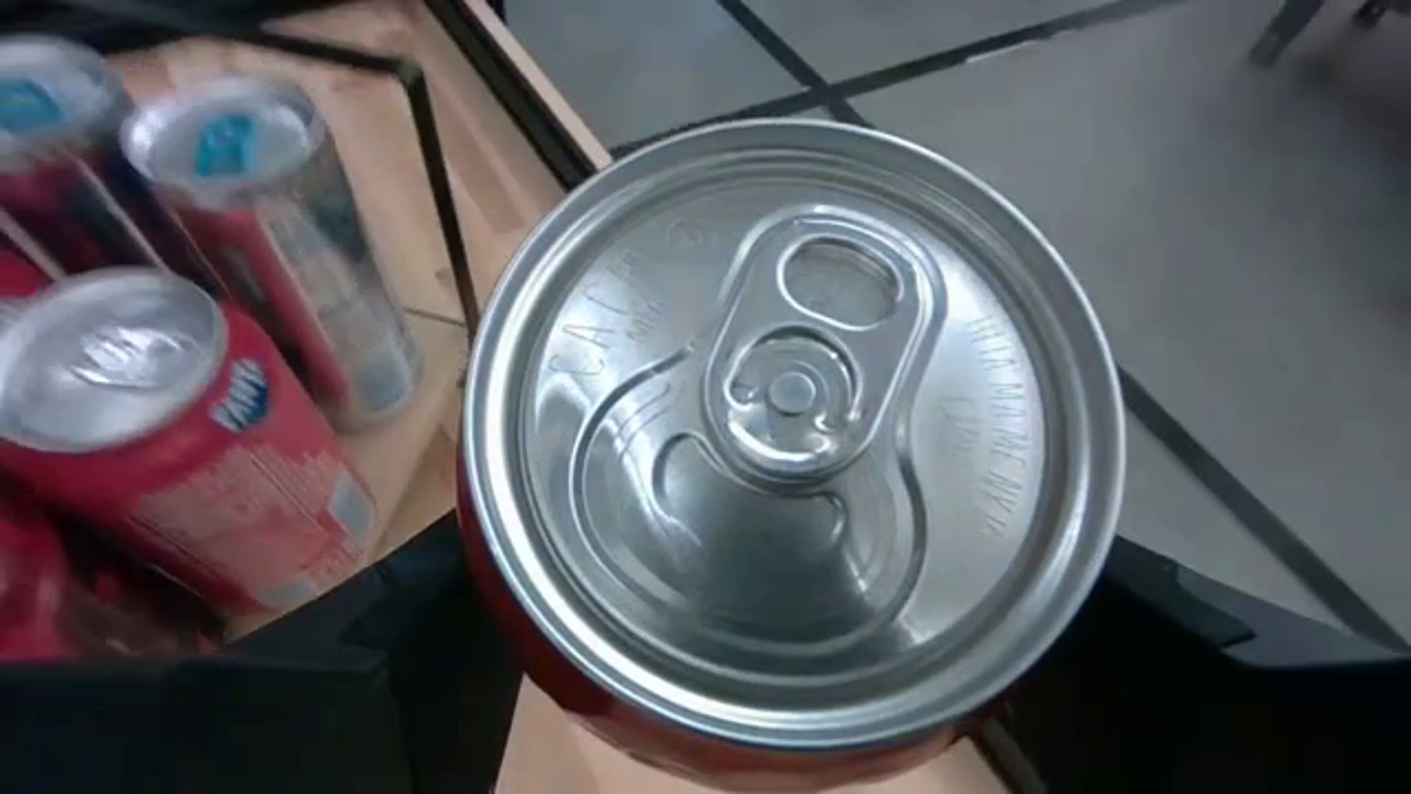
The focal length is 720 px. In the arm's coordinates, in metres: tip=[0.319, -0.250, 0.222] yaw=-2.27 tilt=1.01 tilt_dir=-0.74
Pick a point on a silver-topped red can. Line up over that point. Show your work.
Silver-topped red can: pixel (790, 455)
Where the gripper would land: (768, 512)
Error right in the picture ≈ -0.006 m, after correcting for the viewing angle (in raw pixels, the point is right of the landing spot)
Error up in the picture ≈ -0.018 m, after correcting for the viewing angle (in raw pixels, the point is above the landing spot)
Picture right, in the arm's axes = (cos(yaw), sin(yaw)) = (cos(-2.27), sin(-2.27)) = (-0.644, -0.765)
Picture up, in the arm's axes = (-sin(yaw), cos(yaw)) = (0.765, -0.644)
Move = error right × picture right + error up × picture up = -0.006 × (-0.644, -0.765) + (-0.018) × (0.765, -0.644) = (-0.010, 0.016) m
Goal = tip + move = (0.319, -0.250) + (-0.010, 0.016) = (0.309, -0.234) m
Distance to move = √((-0.010)² + 0.016²) = 0.019 m
Lined up already (within 0.02 m)? 0.019 < 0.02, so yes
